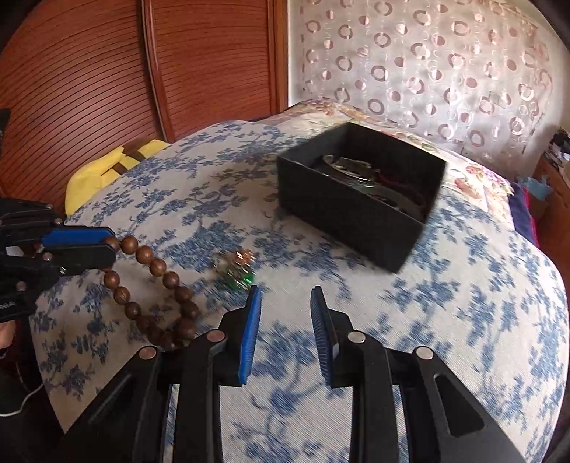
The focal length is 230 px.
Estimate the extra distance from the camera to the box at [346, 214] compared with pixel [237, 375]. Measure in centimetres. No need to be exact. Don't use digits. Ten centimetres.
What's the camera depth reading for pixel [205, 136]? Measure in centimetres. No need to be exact. Don't use digits. Thirty-six centimetres.
Tell me the distance from the viewpoint to pixel [189, 152]. Measure in centimetres. No need to be exact. Don't use digits. Thirty-two centimetres.
